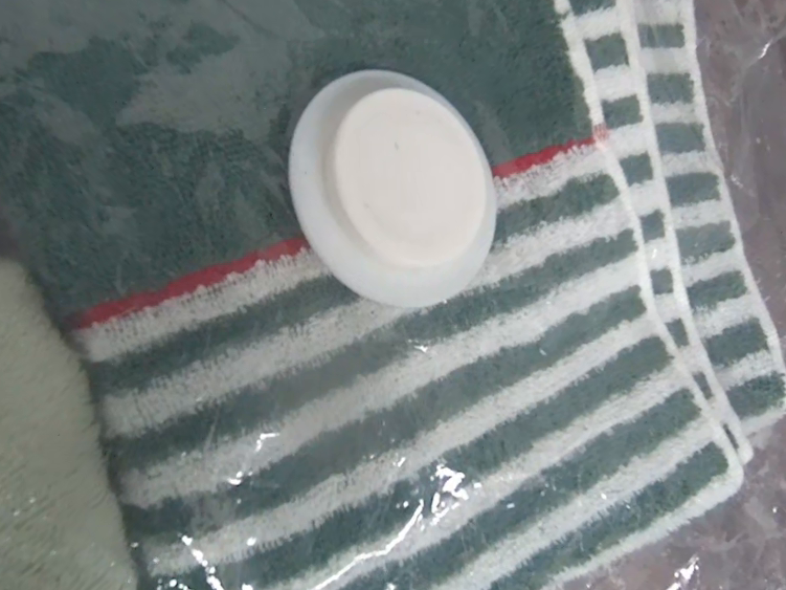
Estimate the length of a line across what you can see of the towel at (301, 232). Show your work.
Physical size ≈ 13.6 cm
Endpoints: (58, 318), (595, 129)
Size in pixels = sqrt((595 - 58)^2 + (318 - 129)^2) = 569 px
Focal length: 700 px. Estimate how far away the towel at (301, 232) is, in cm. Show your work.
Depth = focal length * physical size / size in pixels = 700 * 13.6 / 569 = 16.7 cm
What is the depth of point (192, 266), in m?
0.148
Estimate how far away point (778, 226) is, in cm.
25.2
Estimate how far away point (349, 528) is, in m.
0.158
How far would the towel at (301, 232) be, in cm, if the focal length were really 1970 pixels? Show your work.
Depth = focal length * physical size / size in pixels = 1970 * 13.6 / 569 = 47.1 cm
